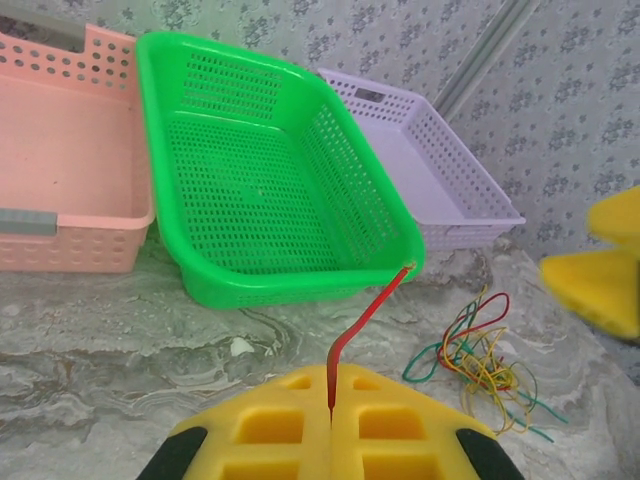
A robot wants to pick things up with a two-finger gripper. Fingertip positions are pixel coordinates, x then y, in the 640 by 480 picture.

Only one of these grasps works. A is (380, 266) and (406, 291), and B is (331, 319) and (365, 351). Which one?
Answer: B

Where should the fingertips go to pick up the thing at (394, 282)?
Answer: [[338, 316], [366, 343]]

